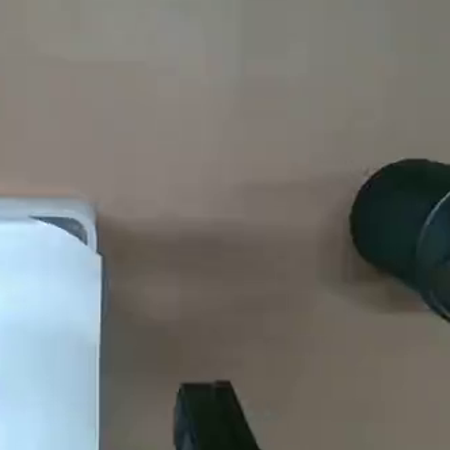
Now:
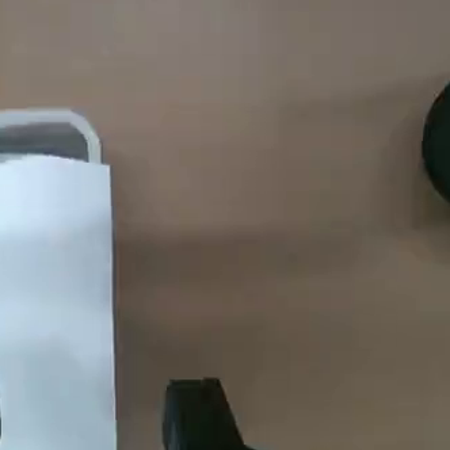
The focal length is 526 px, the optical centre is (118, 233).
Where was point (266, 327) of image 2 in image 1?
[223, 356]
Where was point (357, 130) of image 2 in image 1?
[299, 207]
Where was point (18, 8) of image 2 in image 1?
[37, 102]
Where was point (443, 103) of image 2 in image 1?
[365, 191]
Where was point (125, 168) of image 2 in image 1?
[116, 228]
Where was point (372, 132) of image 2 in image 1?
[310, 209]
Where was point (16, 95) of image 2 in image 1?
[33, 168]
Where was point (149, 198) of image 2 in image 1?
[135, 252]
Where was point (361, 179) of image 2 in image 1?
[301, 245]
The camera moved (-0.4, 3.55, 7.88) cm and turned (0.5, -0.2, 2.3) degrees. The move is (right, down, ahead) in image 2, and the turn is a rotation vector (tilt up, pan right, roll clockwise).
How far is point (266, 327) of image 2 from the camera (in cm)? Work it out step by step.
Match in image 1: (223, 356)
Lens distortion: small
Without the rotation = (223, 356) rotated by (-0.5, 0.2, -2.3) degrees = (230, 357)
Disparity in x = 230 - 266 = -36 px
Pixels from centre = 230 - 118 = 112 px
Depth = (focal length × move right - pixels from centre × move ahead) / disparity = (526 × (-0.4) - 112 × 7.88) / (-36) = (-210.4 - 882.56) / (-36) = -1092.96 / (-36) = 30.4 cm
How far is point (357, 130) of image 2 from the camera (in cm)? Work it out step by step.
Match in image 1: (299, 207)
Lens distortion: small
Without the rotation = (299, 207) rotated by (-0.5, 0.2, -2.3) degrees = (300, 204)
Disparity in y = 204 - 130 = 74 px
Pixels from centre = 204 - 233 = -29 px
Depth = (focal length × move down - pixels from centre × move ahead) / disparity = (526 × 3.55 - (-29) × 7.88) / 74 = (1867.3 - (-228.52)) / 74 = 2095.82 / 74 = 28.3 cm
